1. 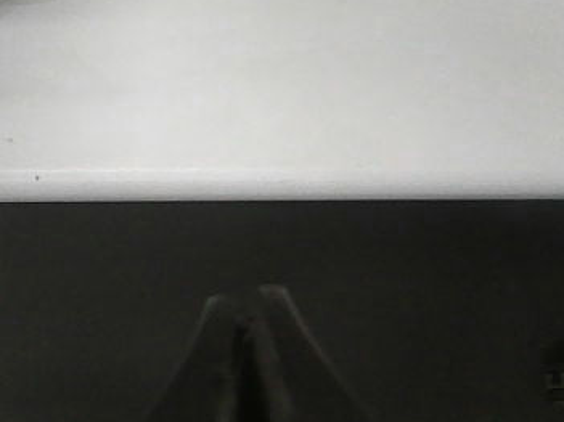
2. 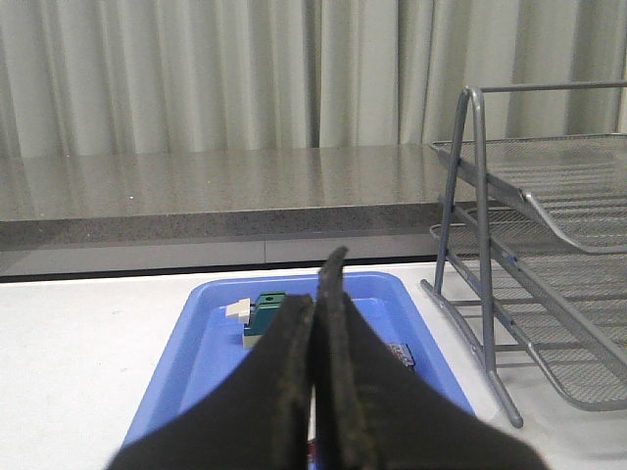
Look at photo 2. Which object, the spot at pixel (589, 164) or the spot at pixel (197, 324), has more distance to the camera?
spot at pixel (589, 164)

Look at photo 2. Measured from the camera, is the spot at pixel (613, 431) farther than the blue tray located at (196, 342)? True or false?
False

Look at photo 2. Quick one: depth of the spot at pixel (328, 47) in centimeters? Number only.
121.4

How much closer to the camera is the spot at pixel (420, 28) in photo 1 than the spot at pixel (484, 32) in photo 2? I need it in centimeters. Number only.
86.9

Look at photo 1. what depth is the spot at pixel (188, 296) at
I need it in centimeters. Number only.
110.2

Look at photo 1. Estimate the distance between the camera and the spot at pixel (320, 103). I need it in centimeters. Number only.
37.3

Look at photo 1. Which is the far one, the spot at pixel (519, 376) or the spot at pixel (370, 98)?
spot at pixel (519, 376)

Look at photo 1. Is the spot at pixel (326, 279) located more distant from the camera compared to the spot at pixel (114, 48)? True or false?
True

